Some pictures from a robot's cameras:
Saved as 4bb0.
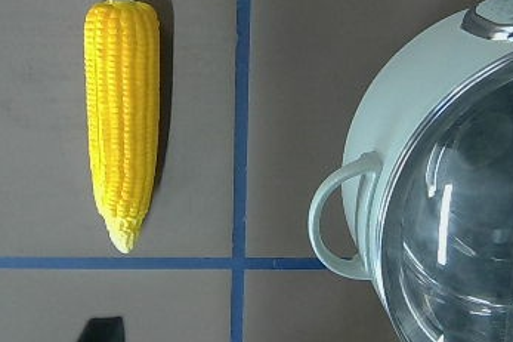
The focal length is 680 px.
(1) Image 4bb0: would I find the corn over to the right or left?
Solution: left
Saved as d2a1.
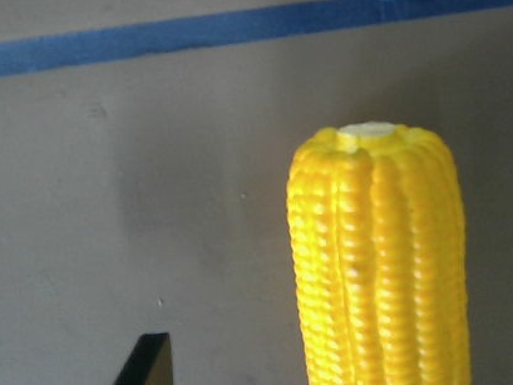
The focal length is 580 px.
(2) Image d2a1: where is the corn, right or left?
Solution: right
